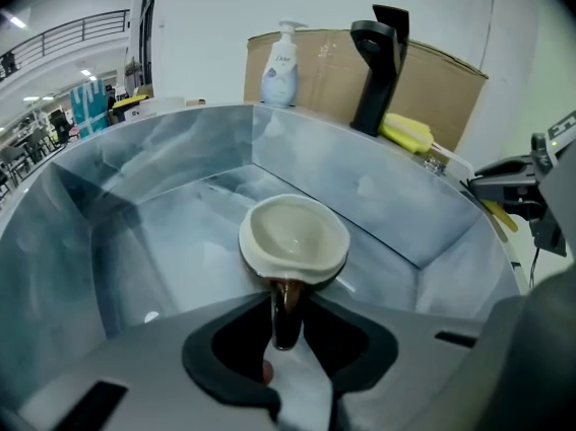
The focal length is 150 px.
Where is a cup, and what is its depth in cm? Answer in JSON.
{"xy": [294, 235], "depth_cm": 17.1}
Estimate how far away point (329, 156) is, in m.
0.219
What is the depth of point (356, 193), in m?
0.221
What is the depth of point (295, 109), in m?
0.273
